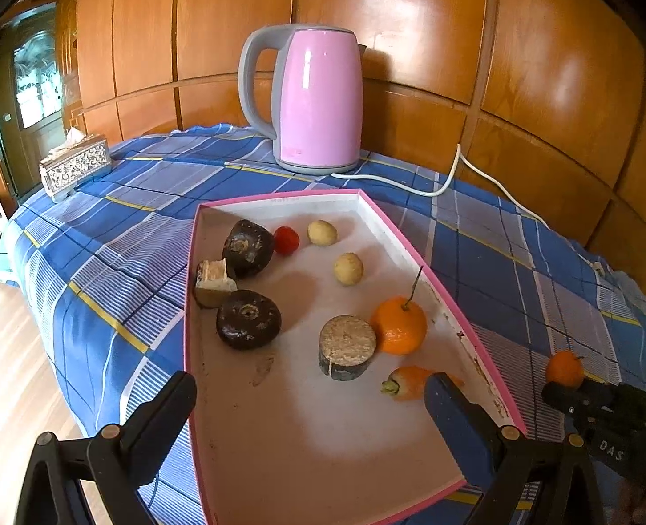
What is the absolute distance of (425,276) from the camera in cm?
21.9

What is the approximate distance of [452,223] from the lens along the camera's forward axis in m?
0.35

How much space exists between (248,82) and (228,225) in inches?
8.82

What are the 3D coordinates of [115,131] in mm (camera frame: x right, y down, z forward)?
(-819, -564, 773)

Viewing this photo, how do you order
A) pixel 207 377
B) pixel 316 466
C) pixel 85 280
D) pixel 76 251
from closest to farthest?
pixel 316 466
pixel 207 377
pixel 85 280
pixel 76 251

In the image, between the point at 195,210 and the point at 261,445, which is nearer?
the point at 261,445

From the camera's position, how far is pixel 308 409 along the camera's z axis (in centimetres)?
14.9

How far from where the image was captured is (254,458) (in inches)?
4.78

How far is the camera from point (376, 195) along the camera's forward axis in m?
0.37

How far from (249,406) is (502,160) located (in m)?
0.58

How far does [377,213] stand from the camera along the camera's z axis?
28.1cm

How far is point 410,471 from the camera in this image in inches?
4.73

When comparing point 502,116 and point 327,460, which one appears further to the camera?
point 502,116

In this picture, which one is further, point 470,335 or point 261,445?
point 470,335

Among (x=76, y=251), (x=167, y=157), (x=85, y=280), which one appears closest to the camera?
(x=85, y=280)

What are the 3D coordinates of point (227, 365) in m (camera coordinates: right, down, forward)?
(-0.064, 0.068, 0.165)

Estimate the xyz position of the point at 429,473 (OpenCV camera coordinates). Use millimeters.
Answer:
(67, 124, 118)

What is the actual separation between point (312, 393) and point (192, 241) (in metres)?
0.16

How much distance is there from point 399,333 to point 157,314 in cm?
18.5

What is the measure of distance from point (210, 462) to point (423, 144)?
0.59 meters

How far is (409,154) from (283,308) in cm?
46.0

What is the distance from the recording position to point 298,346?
183 millimetres

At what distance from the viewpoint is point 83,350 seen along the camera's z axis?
166 mm
